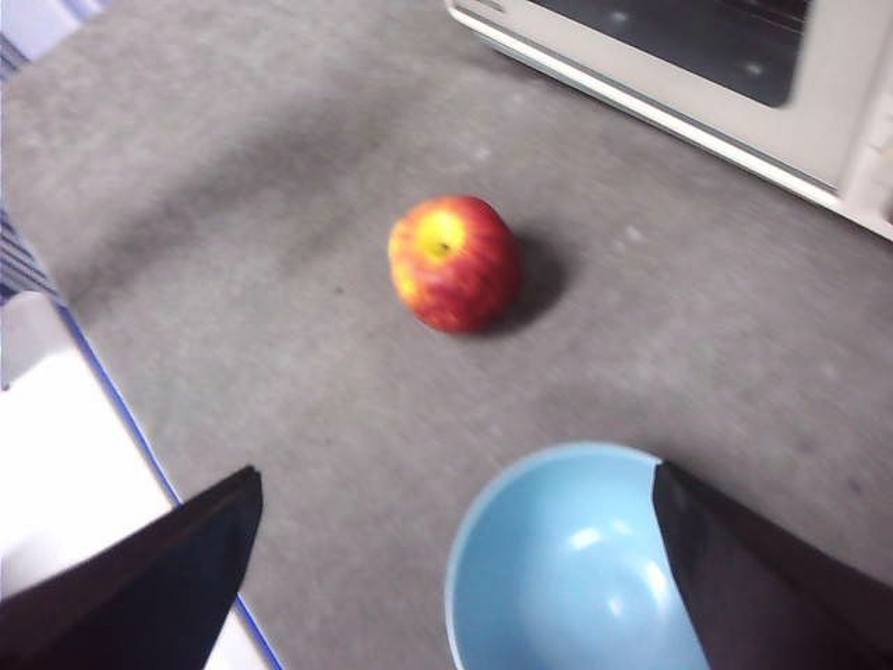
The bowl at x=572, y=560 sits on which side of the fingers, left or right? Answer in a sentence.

The lateral correction needed for the bowl is to the right.

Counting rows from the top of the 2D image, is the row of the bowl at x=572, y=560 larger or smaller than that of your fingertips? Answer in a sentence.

The row number is larger for the bowl at x=572, y=560.

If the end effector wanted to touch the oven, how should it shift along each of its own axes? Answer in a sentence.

The three-part move needed to put the fingertips on the oven is 0.132 m right, 0.079 m up and 0.232 m forward.

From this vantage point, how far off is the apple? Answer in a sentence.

In this image, the depth of the apple is roughly 0.326 m.

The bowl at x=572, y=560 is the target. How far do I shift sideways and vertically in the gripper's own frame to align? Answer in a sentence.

In the tool frame, pointing the fingers straight at the bowl at x=572, y=560 calls for a shift of 0.053 m right and 0.132 m down.

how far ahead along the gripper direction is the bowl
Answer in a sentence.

Along the tool axis, the bowl sits beyond the tool tip by 0.130 m.

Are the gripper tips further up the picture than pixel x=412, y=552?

Yes.

